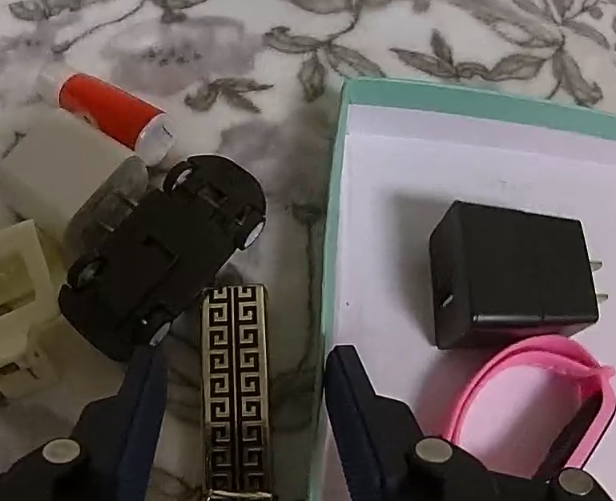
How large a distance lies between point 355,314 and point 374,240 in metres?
0.03

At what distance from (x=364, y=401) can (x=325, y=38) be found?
6.90 inches

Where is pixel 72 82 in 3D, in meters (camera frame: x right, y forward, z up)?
(-0.094, 0.175, 0.069)

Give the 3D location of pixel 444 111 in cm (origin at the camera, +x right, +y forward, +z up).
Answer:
(5.4, 17.9, 5.3)

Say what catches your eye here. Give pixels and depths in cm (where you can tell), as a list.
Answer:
- green-rimmed tray (328, 292): 13.9 cm
- white block (59, 171): 15.1 cm
- black charger (516, 276): 14.0 cm
- pink band (532, 404)
- black toy car (163, 256): 14.3 cm

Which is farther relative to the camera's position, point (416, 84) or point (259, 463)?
point (416, 84)

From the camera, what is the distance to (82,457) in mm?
70

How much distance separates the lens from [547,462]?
0.14 meters

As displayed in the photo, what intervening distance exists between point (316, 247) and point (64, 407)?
0.10 meters

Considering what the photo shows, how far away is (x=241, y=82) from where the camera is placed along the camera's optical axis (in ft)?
0.67

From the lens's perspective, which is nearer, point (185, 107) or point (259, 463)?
point (259, 463)

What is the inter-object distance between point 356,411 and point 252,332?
0.06 metres

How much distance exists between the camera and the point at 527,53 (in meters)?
0.22

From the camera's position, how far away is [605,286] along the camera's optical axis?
17.2 cm

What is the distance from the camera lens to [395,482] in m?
0.07

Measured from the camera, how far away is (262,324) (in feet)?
0.48

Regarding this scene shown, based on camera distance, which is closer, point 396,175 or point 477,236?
point 477,236

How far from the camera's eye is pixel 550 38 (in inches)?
8.96
